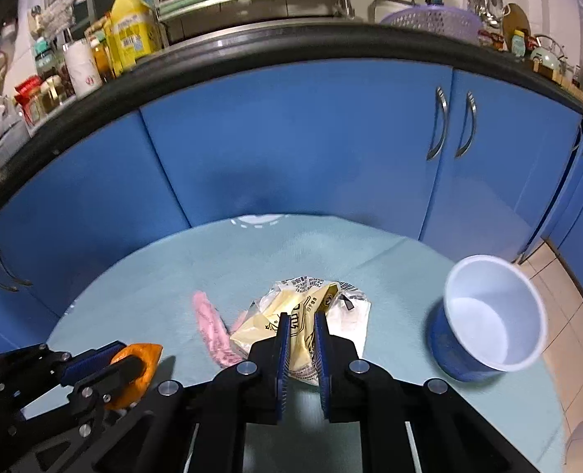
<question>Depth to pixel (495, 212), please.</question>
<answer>The estimated depth of pixel (495, 212) from the camera is 48.0 cm.</answer>
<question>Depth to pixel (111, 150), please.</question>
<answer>The estimated depth of pixel (111, 150) from the camera is 20.6 cm.</answer>
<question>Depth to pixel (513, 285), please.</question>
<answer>The estimated depth of pixel (513, 285) from the camera is 13.1 cm.</answer>
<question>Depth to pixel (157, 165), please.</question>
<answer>The estimated depth of pixel (157, 165) from the camera is 23.8 cm.</answer>
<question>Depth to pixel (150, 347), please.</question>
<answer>The estimated depth of pixel (150, 347) from the camera is 14.6 cm.</answer>
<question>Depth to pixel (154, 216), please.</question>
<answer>The estimated depth of pixel (154, 216) from the camera is 27.6 cm.</answer>
